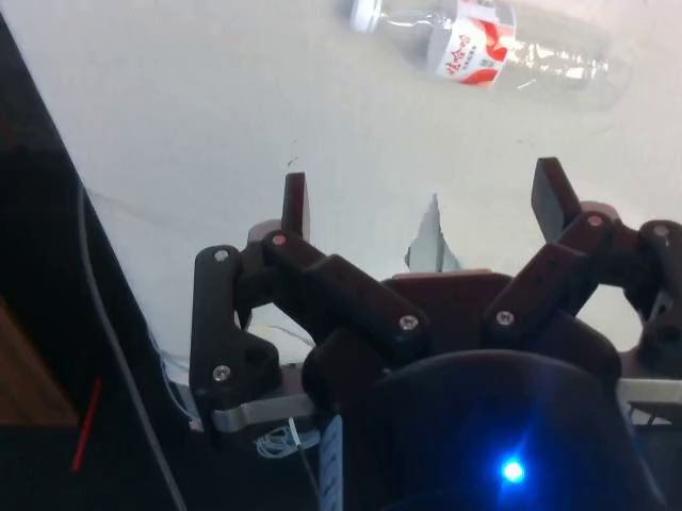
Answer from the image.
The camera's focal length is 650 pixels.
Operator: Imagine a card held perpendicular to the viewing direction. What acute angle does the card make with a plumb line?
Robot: 43°
